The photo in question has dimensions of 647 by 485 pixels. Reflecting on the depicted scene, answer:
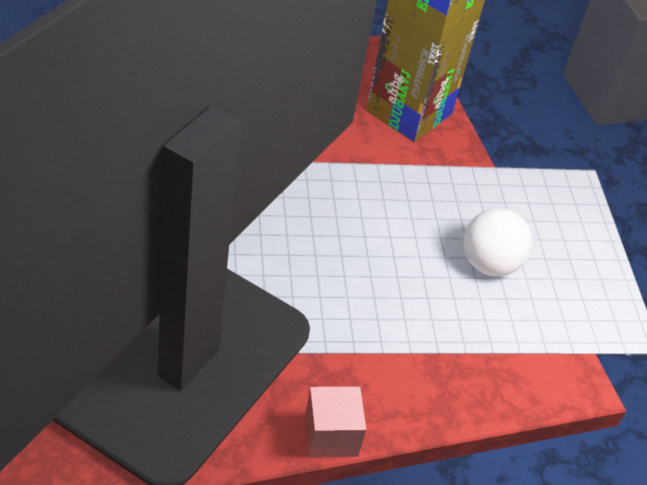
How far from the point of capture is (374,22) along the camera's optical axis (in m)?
2.647

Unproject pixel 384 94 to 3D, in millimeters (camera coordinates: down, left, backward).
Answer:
(-161, -66, -1176)

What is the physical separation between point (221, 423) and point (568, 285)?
0.384 m

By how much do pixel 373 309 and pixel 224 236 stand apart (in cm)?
23.3

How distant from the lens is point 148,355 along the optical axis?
0.938 m

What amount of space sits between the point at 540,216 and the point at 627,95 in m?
1.417

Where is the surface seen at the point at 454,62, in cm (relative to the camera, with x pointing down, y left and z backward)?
(-19.1, -13.9, -114.4)

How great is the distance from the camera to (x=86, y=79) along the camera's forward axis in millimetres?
609

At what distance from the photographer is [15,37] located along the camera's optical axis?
0.543m

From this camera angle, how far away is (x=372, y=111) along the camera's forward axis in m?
1.203

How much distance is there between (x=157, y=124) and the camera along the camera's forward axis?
70.7cm

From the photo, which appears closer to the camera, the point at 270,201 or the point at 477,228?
the point at 270,201

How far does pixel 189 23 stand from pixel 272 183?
11.07 inches

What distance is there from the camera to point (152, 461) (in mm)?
869

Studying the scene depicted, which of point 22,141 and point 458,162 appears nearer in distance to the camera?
point 22,141

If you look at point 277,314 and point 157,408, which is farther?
point 277,314

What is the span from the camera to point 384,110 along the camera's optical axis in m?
1.189
